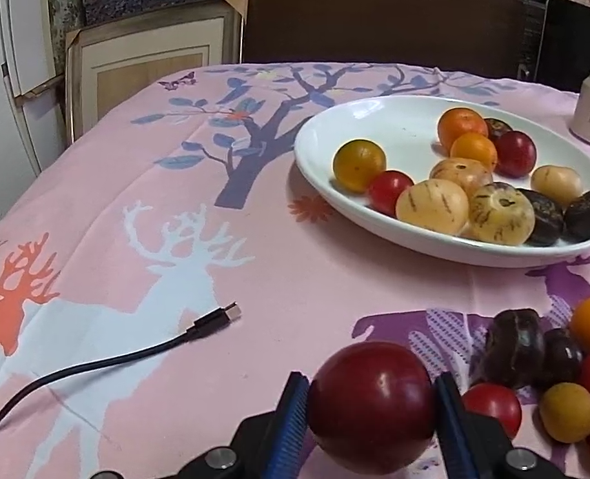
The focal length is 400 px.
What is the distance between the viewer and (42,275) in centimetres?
22.9

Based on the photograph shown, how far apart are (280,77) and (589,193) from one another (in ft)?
1.420

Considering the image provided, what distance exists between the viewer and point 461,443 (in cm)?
7.5

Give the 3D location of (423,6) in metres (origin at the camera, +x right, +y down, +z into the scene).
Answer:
(0.329, -0.684, 0.962)

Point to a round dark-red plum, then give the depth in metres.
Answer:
[372,407], 0.094 metres

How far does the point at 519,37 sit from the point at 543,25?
9.8 centimetres

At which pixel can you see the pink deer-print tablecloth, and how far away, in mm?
(150, 314), 207 mm

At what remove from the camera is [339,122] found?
339 mm

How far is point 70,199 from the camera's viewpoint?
0.984 feet

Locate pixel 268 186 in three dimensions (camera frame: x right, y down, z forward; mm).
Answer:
(-21, -40, 304)

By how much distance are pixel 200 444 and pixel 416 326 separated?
4.74 inches

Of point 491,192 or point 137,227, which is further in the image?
point 137,227

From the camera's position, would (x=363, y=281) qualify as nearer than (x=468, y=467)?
No

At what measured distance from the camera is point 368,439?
0.093 m

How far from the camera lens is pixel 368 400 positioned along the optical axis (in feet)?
0.314

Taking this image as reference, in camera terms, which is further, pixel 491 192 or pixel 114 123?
pixel 114 123

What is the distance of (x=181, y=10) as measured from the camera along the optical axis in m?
1.038

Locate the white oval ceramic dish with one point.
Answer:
[376, 133]

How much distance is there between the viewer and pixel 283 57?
1.091m

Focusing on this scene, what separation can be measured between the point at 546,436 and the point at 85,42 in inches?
58.66
